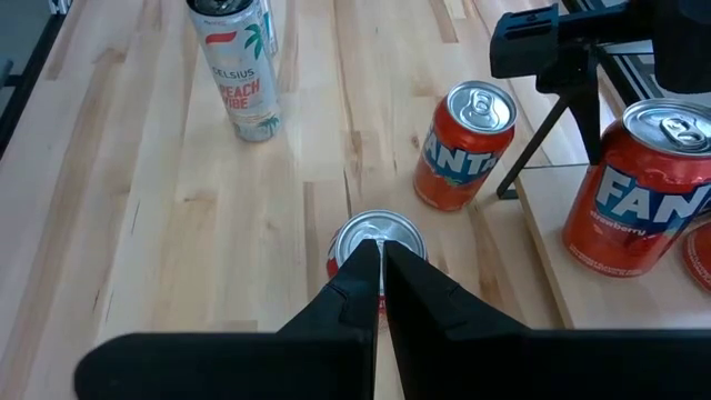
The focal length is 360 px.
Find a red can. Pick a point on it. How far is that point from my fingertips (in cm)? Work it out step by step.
Where the fingertips would meet: pixel (388, 259), depth ≈ 10.9 cm
Red can: pixel (470, 137), depth ≈ 26.7 cm
Forward = object depth - fingertip depth = 26.7 - 10.9 = 15.8 cm
Right of the fingertips ≈ 7.6 cm
Down from the fingertips ≈ -6.3 cm
Total distance = √(forward² + right² + down²) = √(15.8² + 7.6² + (-6.3)²) = 18.6 cm
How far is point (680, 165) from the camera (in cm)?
19.8
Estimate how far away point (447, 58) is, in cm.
48.0
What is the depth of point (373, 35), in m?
0.50
